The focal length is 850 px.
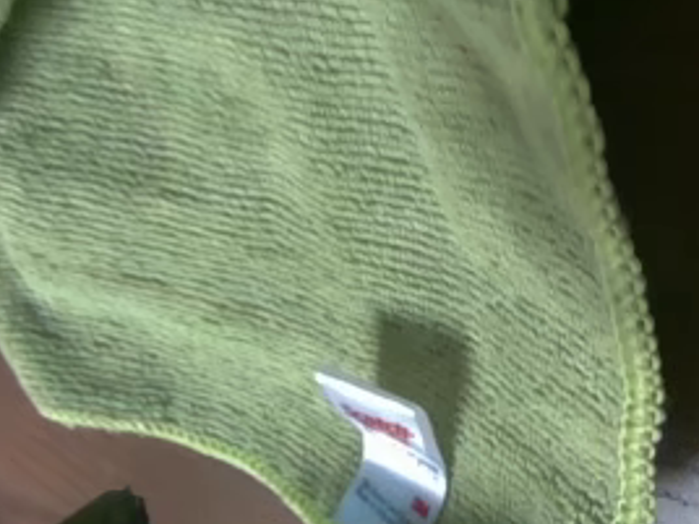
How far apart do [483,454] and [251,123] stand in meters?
0.066

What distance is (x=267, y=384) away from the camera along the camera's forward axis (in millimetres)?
172

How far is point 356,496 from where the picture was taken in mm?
156

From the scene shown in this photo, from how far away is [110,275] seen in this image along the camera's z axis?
178 mm

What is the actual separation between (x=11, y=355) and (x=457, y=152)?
0.429 feet

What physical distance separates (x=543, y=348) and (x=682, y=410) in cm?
2.2

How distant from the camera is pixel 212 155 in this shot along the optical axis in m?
0.154

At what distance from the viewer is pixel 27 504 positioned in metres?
0.309

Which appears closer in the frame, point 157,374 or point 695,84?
point 695,84

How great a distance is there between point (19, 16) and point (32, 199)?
1.44 inches

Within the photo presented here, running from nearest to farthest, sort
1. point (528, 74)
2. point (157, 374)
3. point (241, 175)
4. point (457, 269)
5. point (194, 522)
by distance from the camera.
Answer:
point (528, 74), point (457, 269), point (241, 175), point (157, 374), point (194, 522)

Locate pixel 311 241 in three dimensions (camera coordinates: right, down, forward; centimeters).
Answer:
(-0.6, -0.4, 14.6)

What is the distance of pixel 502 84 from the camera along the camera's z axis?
94 mm

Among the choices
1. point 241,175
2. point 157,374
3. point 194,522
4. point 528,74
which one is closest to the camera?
point 528,74

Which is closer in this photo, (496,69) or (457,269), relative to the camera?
(496,69)

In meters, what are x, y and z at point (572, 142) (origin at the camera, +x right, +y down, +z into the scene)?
(0.023, -0.012, 0.086)

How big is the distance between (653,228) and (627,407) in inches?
0.94

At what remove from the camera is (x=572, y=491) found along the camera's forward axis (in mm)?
111

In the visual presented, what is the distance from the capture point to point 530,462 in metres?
0.118

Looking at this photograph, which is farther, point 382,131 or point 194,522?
point 194,522

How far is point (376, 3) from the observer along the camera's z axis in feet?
0.372

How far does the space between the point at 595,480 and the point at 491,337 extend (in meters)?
0.025

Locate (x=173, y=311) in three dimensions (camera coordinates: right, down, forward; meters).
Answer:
(-0.035, 0.010, 0.176)
